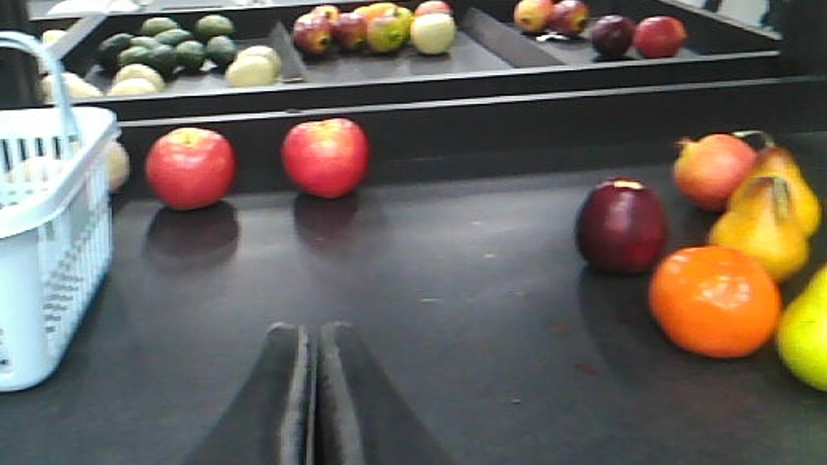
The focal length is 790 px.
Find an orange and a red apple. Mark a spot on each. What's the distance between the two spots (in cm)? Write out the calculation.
Orange: at (716, 302), depth ≈ 56.2 cm
Red apple: at (658, 39), depth ≈ 132.6 cm
Gap in the image plane ≈ 44.4 cm
Depth gap = 132.6 − 56.2 = 76.4 cm
Distance = √(gap in the image plane² + depth gap²) = √(44.4² + 76.4²) = 88.4 cm
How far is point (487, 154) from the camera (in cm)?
100.7
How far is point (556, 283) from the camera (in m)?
0.693
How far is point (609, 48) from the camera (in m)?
1.393
